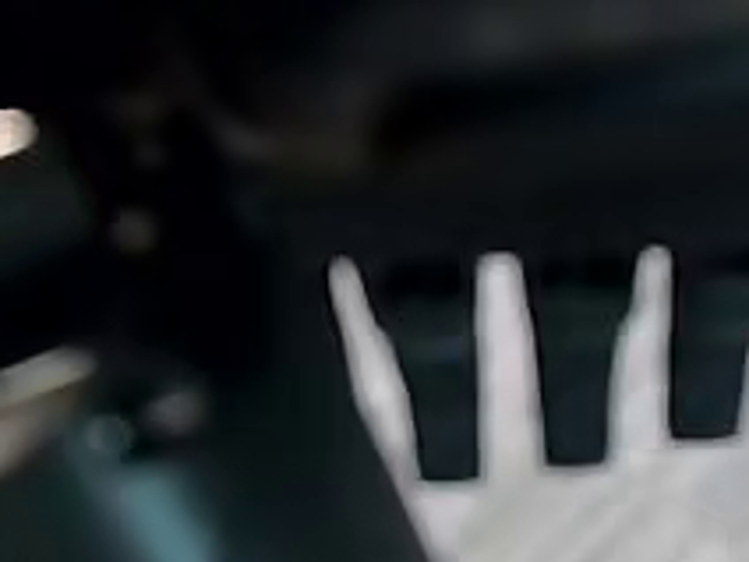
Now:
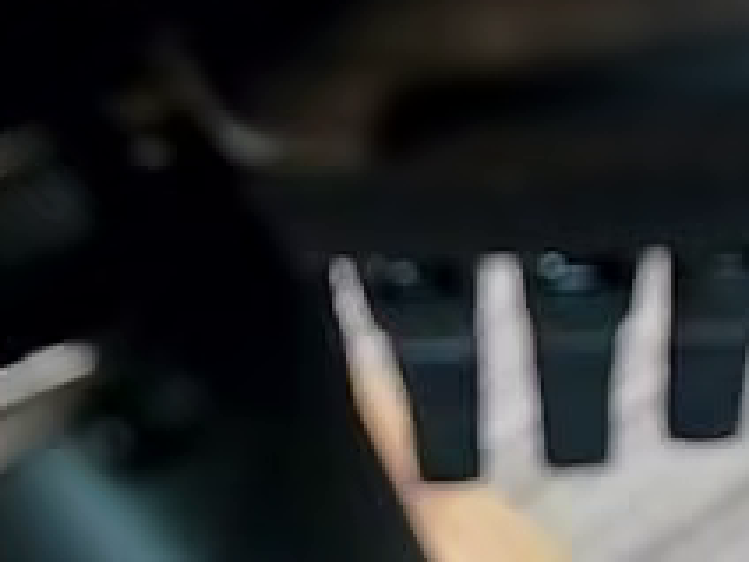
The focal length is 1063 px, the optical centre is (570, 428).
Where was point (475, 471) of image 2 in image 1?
on the gripper
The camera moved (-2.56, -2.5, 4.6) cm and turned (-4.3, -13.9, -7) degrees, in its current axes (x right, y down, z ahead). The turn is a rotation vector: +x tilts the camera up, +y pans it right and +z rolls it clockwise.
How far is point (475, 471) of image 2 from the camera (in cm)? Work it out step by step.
In image 1: it moves with the camera, so can't triangulate
Depth by eye ≈ 10.8 cm
